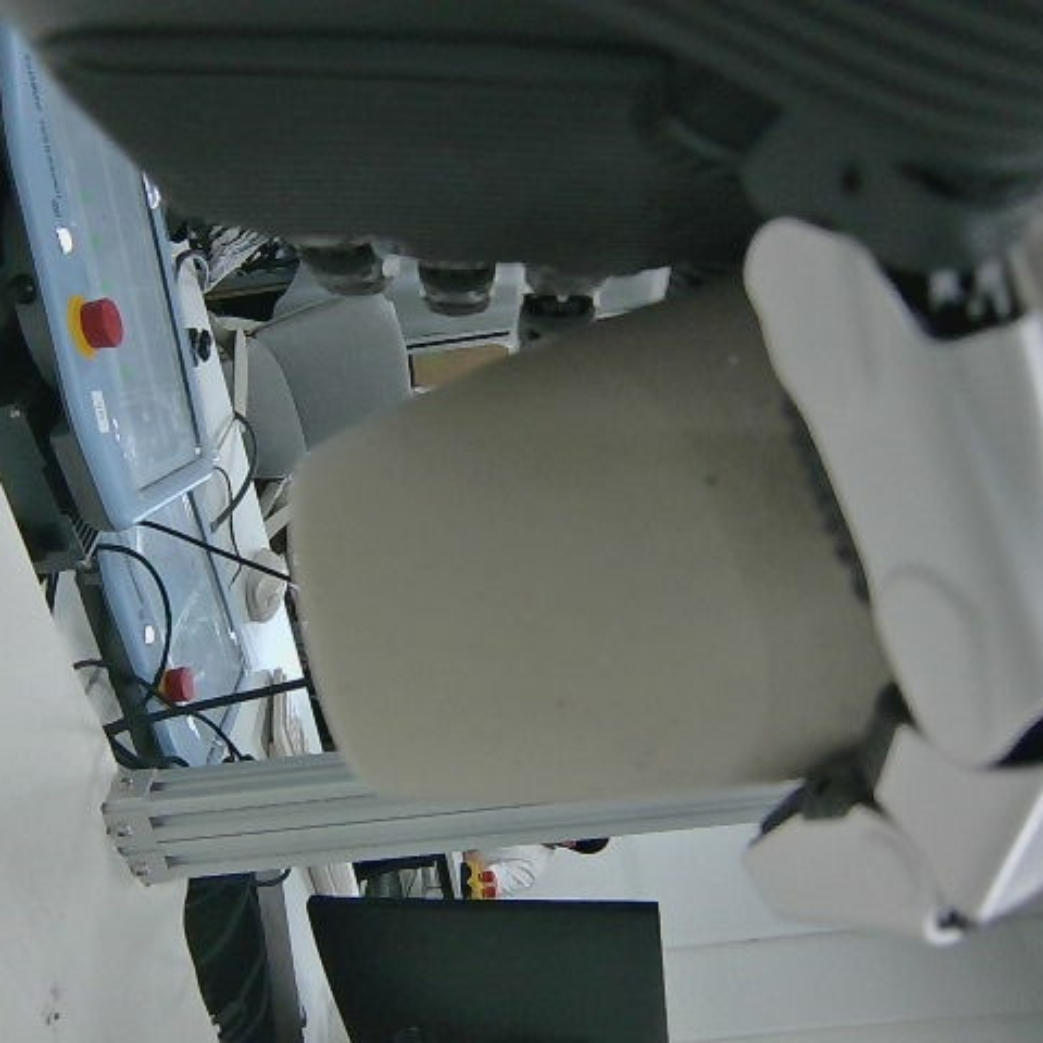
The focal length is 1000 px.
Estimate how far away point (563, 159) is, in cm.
8.2
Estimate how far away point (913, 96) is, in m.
0.062
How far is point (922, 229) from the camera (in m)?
0.070
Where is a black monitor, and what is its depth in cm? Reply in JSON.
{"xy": [429, 972], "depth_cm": 95.1}
